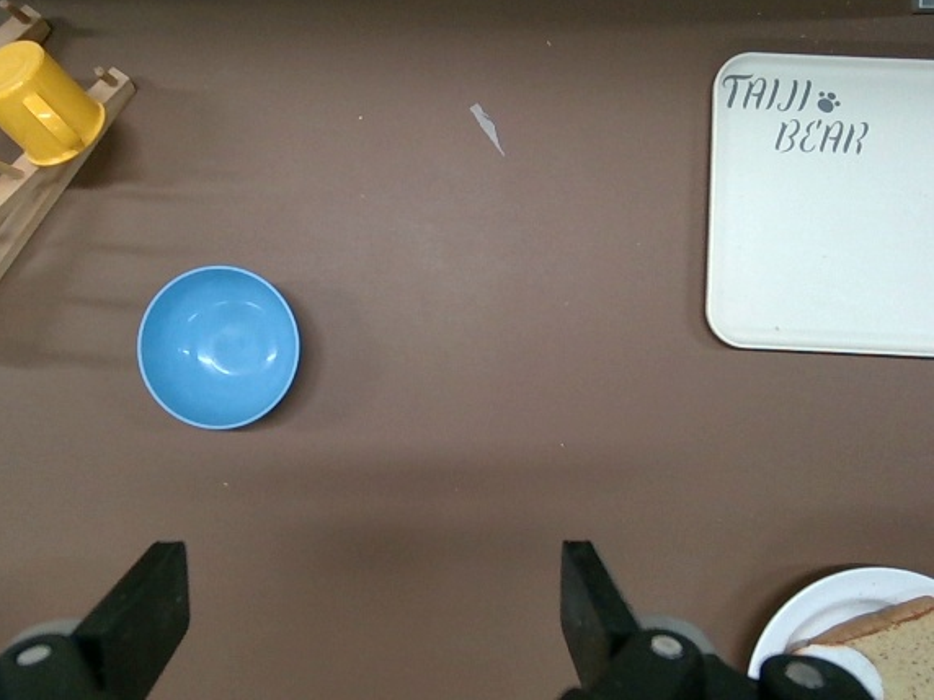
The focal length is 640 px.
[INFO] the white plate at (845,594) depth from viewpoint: 0.53 m
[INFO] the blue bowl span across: 0.13 m
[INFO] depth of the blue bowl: 0.56 m
